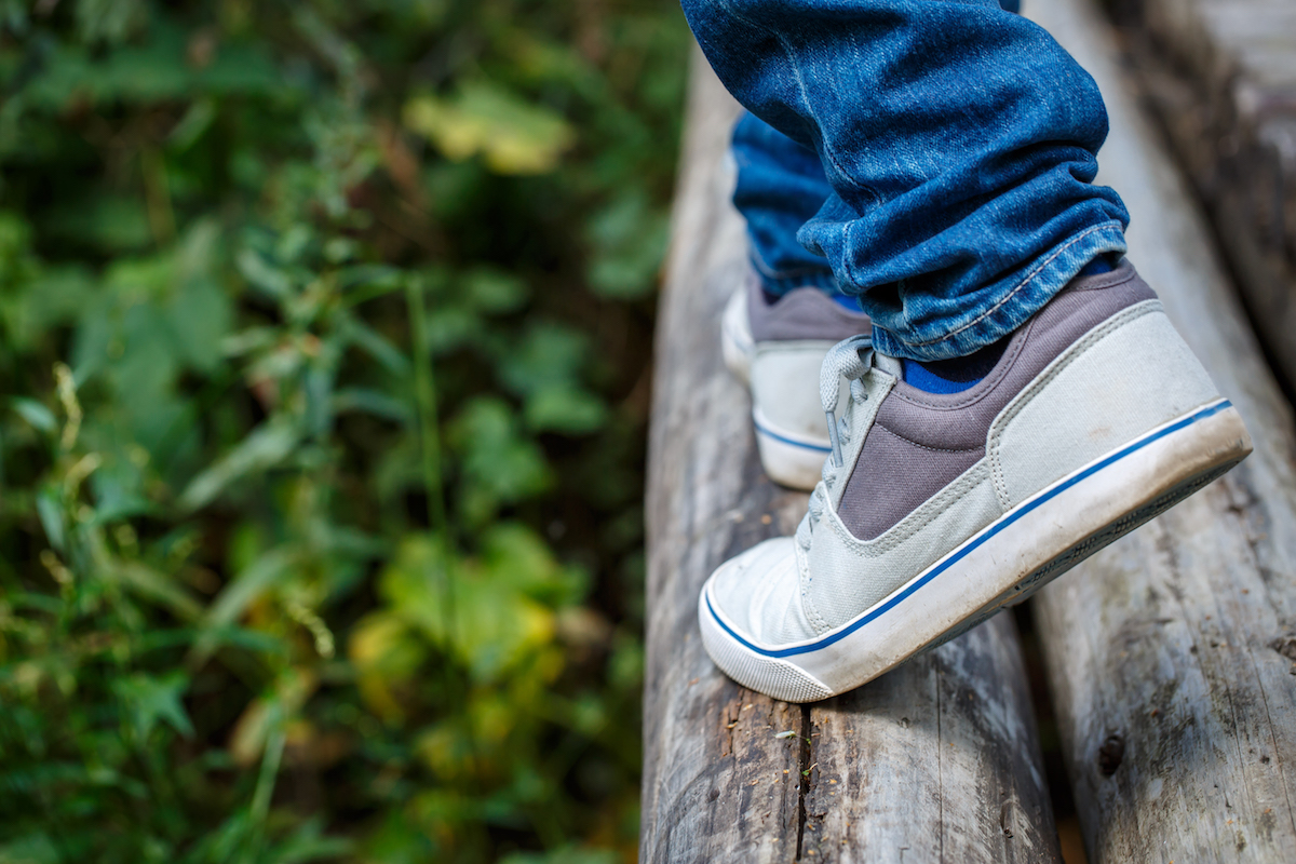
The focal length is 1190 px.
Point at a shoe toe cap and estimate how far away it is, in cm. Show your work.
Location: (763, 593)
Opposite edges: (747, 550), (779, 644)
Size in the image = sqrt((779 - 747)^2 + (644 - 550)^2) = 99 px
Real size: about 4.5 cm
Distance = focal length * real size / size in the image = 1190 * 4.5 / 99 = 54.1 cm
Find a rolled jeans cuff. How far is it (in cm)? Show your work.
Location: (1006, 304)
Opposite edges: (881, 352), (1122, 233)
Size in the image = sqrt((1122 - 881)^2 + (352 - 233)^2) = 269 px
Real size: about 10.1 cm
Distance = focal length * real size / size in the image = 1190 * 10.1 / 269 = 44.7 cm
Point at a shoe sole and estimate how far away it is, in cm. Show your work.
Location: (994, 563)
Opposite edges: (750, 687), (1243, 430)
Size in the image = sqrt((1243 - 750)^2 + (687 - 430)^2) = 556 px
Real size: about 21.5 cm
Distance = focal length * real size / size in the image = 1190 * 21.5 / 556 = 46.0 cm
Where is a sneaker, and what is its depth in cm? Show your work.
Location: (971, 491)
Opposite edges: (711, 655), (1188, 351)
Size in the image = sqrt((1188 - 711)^2 + (655 - 351)^2) = 566 px
Real size: about 22.1 cm
Distance = focal length * real size / size in the image = 1190 * 22.1 / 566 = 46.5 cm
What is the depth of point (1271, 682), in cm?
49.0
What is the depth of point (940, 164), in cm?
45.1
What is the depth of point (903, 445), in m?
0.482
